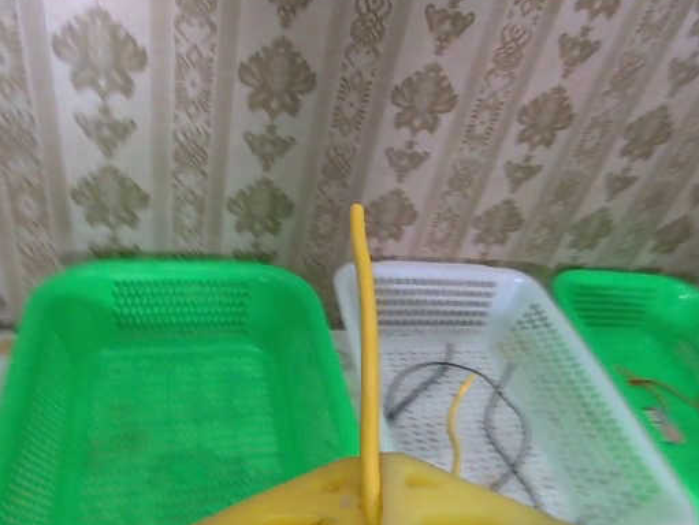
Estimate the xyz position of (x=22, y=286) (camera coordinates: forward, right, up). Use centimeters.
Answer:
(55.0, -33.4, -2.5)

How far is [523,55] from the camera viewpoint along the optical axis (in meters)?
0.512

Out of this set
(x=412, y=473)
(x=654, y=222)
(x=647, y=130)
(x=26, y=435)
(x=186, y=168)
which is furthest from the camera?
(x=654, y=222)

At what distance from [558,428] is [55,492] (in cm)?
48.6

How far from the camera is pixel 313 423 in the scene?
0.479 m

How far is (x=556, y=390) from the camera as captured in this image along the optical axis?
581 mm

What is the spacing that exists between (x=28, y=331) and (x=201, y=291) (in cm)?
16.6

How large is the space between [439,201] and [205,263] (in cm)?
26.3

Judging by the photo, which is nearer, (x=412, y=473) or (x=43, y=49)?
(x=412, y=473)

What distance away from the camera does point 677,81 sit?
22.32 inches

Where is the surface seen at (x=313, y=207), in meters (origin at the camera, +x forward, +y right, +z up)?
(0.568, -0.037, 0.058)

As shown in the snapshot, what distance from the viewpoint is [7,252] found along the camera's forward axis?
52.4 centimetres

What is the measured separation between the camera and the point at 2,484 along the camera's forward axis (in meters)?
0.348

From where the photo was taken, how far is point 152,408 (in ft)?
1.698

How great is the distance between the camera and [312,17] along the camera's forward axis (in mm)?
451

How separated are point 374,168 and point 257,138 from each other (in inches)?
4.82

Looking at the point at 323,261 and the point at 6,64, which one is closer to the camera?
the point at 6,64
